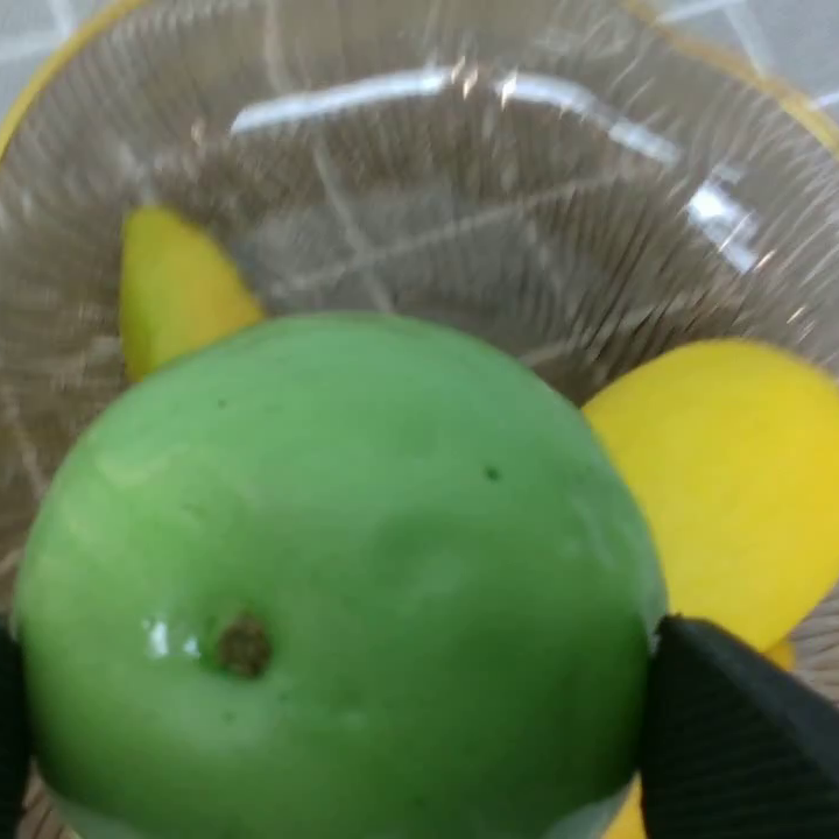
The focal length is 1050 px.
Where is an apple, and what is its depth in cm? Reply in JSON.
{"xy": [339, 586], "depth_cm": 8.9}
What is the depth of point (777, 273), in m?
0.27
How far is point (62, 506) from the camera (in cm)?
10.4
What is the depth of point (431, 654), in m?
0.09
